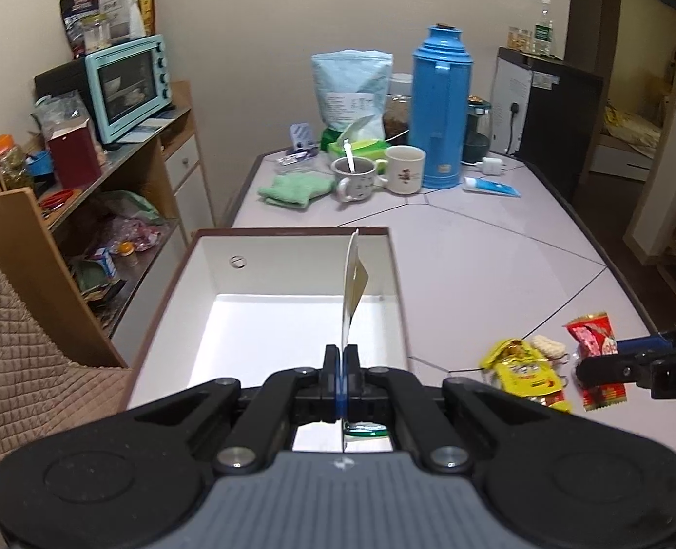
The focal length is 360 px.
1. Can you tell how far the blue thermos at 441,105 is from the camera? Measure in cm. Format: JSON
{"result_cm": 63.8}
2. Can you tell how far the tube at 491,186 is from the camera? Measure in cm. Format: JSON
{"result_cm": 73.8}
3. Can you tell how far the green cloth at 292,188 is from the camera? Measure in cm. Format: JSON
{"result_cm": 70.7}
